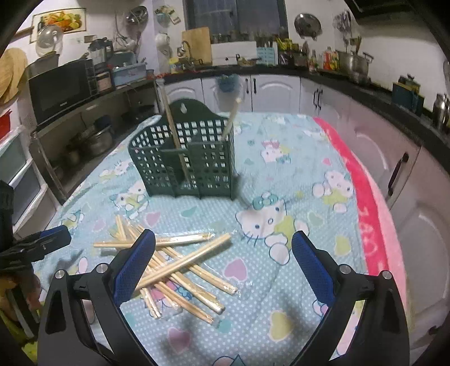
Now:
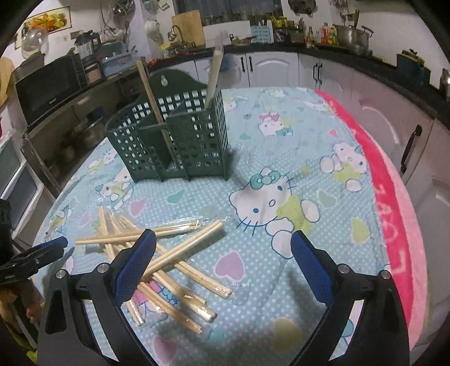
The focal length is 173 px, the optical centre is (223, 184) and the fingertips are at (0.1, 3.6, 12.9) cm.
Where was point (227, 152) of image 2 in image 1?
[233, 176]
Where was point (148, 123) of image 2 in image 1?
[169, 147]
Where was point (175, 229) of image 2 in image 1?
[189, 239]
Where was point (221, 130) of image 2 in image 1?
[231, 158]
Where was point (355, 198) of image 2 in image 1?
[341, 218]
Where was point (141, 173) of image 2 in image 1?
[156, 189]
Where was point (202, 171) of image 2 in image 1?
[212, 191]
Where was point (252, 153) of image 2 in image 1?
[255, 177]
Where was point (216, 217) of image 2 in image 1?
[225, 230]
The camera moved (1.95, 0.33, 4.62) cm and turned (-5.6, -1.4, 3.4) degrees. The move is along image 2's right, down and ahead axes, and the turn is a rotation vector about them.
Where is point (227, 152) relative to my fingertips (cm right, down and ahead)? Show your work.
In image 1: (233, 176)
Lens distortion: small
Without the rotation = (233, 176) rotated by (5.6, 1.4, -3.4) degrees = (236, 158)
Disparity in x = 236 − 227 = 9 px, too small to triangulate
Depth by eye ≈ 26.5 cm
Right of the camera ≈ 0.6 cm
Down from the camera ≈ -5.1 cm
From the fingertips = (right, down, depth) − fingertips = (0.6, -5.1, 26.5) − (0.1, 3.6, 12.9) = (0.5, -8.7, 13.6) cm
Between the fingers? no
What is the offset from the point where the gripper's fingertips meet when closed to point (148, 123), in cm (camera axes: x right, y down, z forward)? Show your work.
In image 1: (169, 147)
Lens distortion: too large to triangulate
Depth by eye ≈ 22.8 cm
Right of the camera ≈ -11.2 cm
Down from the camera ≈ -9.1 cm
From the fingertips = (right, down, depth) − fingertips = (-11.2, -9.1, 22.8) − (0.1, 3.6, 12.9) = (-11.3, -12.7, 9.9) cm
Between the fingers? no
